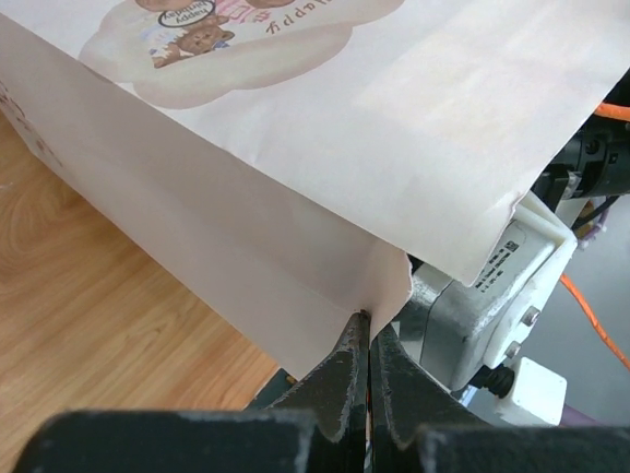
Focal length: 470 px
1. Where does the paper bag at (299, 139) sit laterally compared with the fingertips (cm)?
1.8 cm to the left.
2. Question for the scene: gripper goes 4 cm ahead in its facing direction — is the paper bag still beyond it?
Options: Yes | No
No
